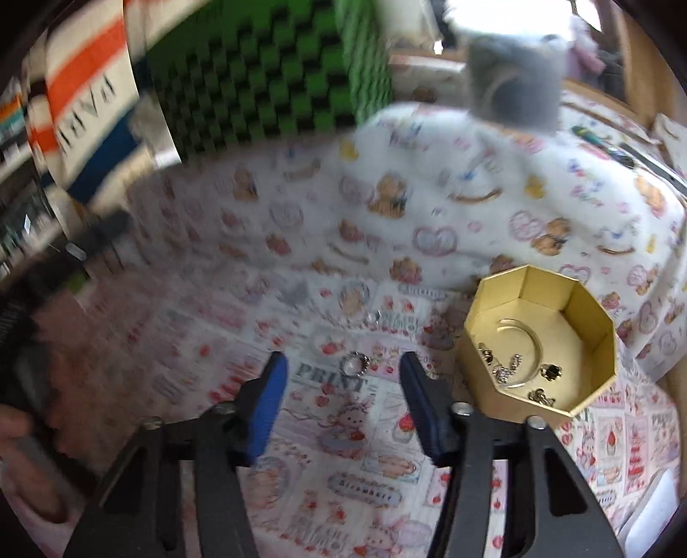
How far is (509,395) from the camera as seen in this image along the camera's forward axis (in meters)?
0.112

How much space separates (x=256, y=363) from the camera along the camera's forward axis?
0.641 ft

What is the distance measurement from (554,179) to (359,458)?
0.706 feet

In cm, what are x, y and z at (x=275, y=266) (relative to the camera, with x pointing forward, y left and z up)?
(27.8, 7.4, 2.5)

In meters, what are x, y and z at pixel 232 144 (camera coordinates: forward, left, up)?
(0.167, 0.086, 0.111)

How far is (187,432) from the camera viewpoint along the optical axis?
6.5 cm

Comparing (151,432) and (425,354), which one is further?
(425,354)

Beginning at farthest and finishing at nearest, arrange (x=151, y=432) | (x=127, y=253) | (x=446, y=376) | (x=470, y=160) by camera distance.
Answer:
1. (x=127, y=253)
2. (x=446, y=376)
3. (x=470, y=160)
4. (x=151, y=432)

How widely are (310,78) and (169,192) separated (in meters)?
0.241

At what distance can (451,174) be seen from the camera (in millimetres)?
154

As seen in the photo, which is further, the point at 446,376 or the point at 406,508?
the point at 446,376

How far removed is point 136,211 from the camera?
303mm

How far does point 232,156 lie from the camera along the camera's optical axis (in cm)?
19.8

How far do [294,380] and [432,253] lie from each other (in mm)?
147

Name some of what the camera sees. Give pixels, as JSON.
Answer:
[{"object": "gold octagonal box", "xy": [597, 339]}, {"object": "smaller ring", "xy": [372, 316]}, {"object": "silver beaded ring", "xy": [354, 365]}]

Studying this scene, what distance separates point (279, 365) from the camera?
106 millimetres

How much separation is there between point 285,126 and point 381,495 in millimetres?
235

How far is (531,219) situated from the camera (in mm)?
151
